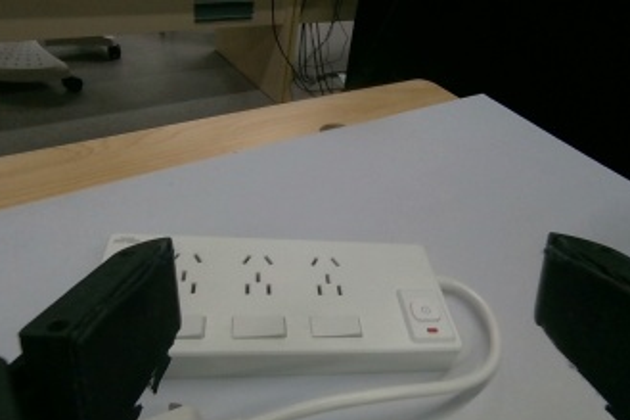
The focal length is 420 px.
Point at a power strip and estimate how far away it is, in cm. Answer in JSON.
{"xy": [301, 307], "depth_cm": 24.5}
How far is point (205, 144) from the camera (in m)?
0.42
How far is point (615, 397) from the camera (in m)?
0.07
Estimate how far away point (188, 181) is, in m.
0.35
